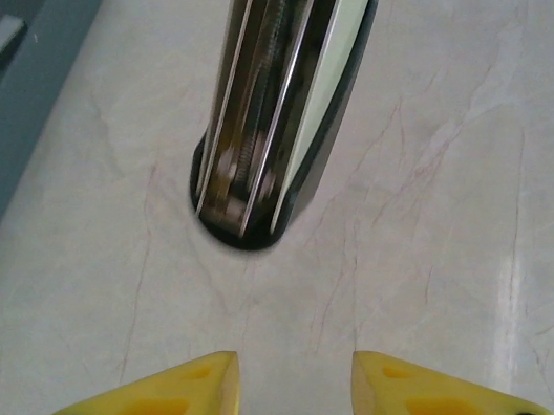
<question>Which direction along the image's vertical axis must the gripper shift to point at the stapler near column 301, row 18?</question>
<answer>up</answer>
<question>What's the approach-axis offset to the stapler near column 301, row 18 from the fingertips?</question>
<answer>~15 mm</answer>
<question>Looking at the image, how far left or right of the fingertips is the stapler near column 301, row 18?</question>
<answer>right: 1 mm</answer>
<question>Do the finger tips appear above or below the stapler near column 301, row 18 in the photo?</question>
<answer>below</answer>
